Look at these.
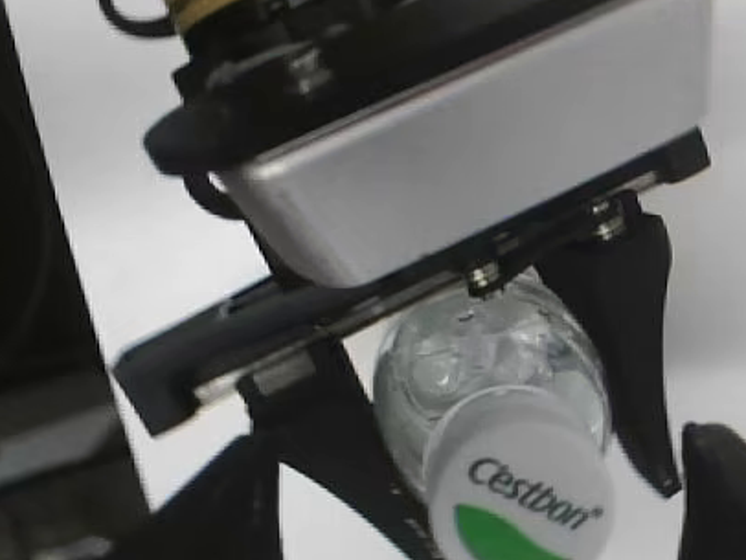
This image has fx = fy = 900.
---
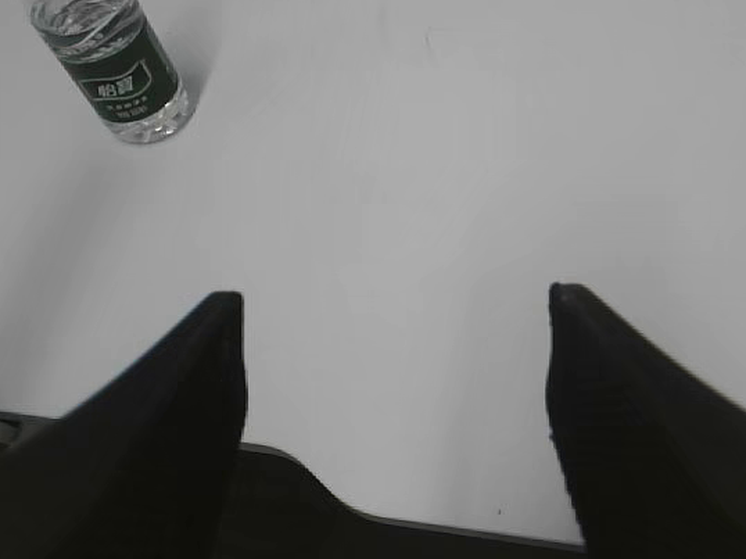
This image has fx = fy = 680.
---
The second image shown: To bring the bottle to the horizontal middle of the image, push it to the right.
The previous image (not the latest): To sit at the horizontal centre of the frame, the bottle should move left.
